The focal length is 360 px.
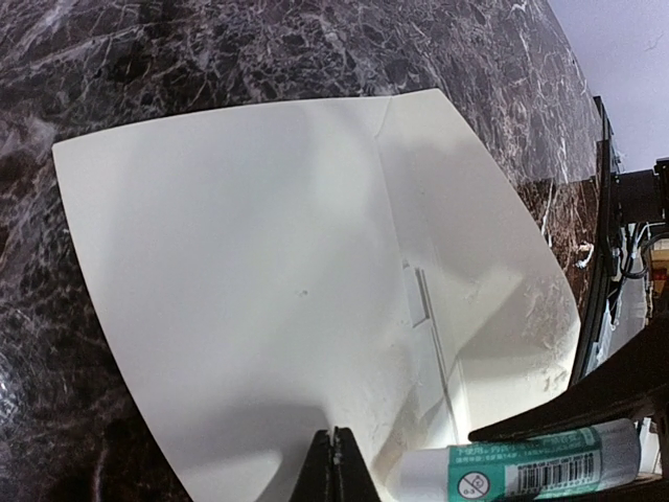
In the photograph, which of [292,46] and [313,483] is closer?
[313,483]

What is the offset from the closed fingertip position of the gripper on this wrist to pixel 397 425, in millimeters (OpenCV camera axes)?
(22, 5, 20)

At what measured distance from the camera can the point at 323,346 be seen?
0.322ft

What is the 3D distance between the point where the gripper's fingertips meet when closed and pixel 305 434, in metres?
0.009

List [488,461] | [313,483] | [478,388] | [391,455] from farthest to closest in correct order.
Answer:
1. [478,388]
2. [391,455]
3. [488,461]
4. [313,483]

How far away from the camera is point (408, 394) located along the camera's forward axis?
116 mm

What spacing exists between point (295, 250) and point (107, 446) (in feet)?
0.228

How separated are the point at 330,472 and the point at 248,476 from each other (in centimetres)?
2.7

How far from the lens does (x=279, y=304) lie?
3.61 inches

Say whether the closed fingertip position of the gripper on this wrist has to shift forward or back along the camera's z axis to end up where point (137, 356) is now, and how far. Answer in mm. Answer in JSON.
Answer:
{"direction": "back", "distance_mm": 22}

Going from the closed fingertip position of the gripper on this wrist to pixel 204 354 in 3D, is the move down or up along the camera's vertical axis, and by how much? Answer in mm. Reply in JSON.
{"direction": "up", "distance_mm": 30}

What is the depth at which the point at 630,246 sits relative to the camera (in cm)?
34.0

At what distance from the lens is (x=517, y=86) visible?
0.198 metres

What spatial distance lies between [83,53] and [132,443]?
0.094 meters

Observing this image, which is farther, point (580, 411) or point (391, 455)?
point (391, 455)

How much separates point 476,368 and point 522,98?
17.8 centimetres

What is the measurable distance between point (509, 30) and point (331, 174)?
22.3 centimetres

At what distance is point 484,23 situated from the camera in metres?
0.183

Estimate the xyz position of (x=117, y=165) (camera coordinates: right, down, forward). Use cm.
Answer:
(-4.7, -2.0, 7.0)

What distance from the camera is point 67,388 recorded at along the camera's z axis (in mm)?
61

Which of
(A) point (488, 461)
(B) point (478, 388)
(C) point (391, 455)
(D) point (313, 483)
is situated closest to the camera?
(D) point (313, 483)

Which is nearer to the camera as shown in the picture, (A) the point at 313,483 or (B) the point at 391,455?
(A) the point at 313,483

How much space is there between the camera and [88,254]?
0.066m

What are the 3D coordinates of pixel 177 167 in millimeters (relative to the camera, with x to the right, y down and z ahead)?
(-35, -20, 79)

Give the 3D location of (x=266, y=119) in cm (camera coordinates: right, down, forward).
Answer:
(-1.6, -3.6, 9.3)

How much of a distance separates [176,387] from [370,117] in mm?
101

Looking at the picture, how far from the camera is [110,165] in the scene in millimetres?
69
